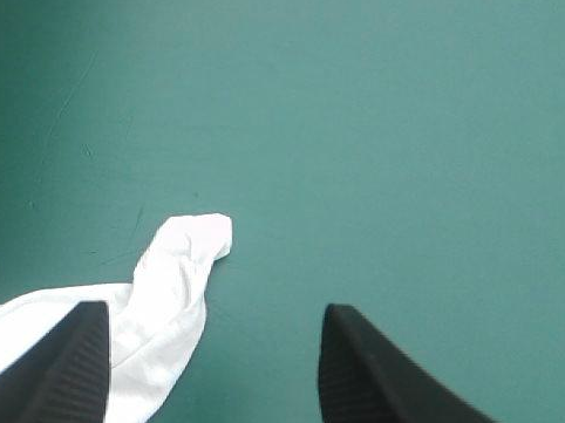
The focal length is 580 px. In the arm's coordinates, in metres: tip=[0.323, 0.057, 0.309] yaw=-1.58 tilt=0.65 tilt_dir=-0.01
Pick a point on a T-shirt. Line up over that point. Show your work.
T-shirt: at (186, 245)
Spot straight below the gripper: (207, 357)
Offset right in the image ≈ -0.014 m
Offset up in the image ≈ 0.065 m
Image right, in the arm's axes = (cos(yaw), sin(yaw)) = (cos(-1.58), sin(-1.58)) = (-0.009, -1.000)
Image up, in the arm's axes = (-sin(yaw), cos(yaw)) = (1.000, -0.009)
Move = offset right × image right + offset up × image up = -0.014 × (-0.009, -1.000) + 0.065 × (1.000, -0.009) = (0.065, 0.013) m
Goal = tip + move = (0.323, 0.057) + (0.065, 0.013) = (0.388, 0.070) m
Length of the move = √(0.065² + 0.013²) = 0.066 m
Already lined up (within 0.02 m)? 0.066 ≥ 0.02, so no
